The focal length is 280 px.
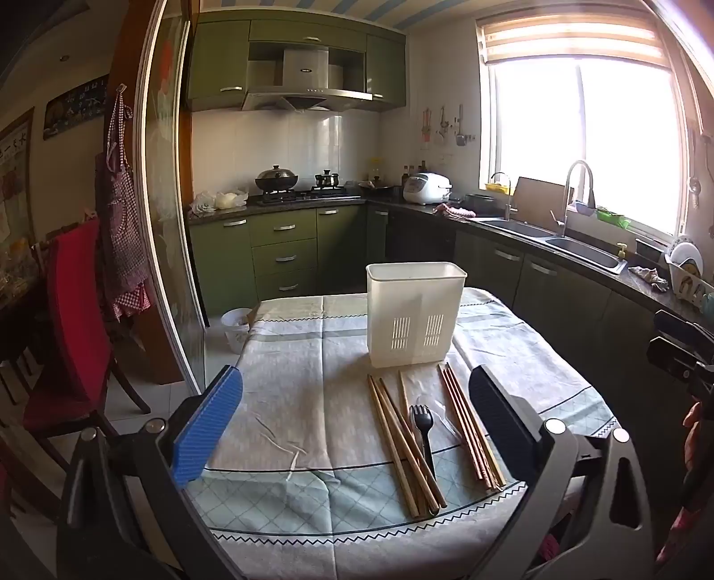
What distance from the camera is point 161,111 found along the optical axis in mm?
763

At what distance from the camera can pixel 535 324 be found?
941mm

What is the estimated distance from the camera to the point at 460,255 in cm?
127.0

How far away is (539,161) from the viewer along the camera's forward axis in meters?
1.274

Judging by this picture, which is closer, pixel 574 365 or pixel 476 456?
pixel 476 456

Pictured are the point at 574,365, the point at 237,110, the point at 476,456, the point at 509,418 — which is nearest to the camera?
the point at 509,418

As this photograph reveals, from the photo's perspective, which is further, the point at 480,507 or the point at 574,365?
the point at 574,365

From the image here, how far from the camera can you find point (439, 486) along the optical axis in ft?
0.781

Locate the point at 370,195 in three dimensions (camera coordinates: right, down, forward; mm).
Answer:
(121, -768, 2074)

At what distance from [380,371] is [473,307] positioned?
1.053 ft

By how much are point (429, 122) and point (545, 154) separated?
0.995 metres

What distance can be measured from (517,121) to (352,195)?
1356 millimetres

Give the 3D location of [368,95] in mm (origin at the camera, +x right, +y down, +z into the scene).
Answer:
(104, -1456, 1652)

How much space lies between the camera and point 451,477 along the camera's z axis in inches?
9.71

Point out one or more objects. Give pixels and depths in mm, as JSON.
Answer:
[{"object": "table", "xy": [286, 402], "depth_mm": 360}, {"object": "black fork", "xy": [424, 421], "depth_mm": 317}, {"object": "white plastic holder", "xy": [415, 315], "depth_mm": 391}]

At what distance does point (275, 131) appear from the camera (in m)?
1.914

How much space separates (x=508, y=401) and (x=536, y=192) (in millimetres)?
1666

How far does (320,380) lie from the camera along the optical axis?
0.403 metres
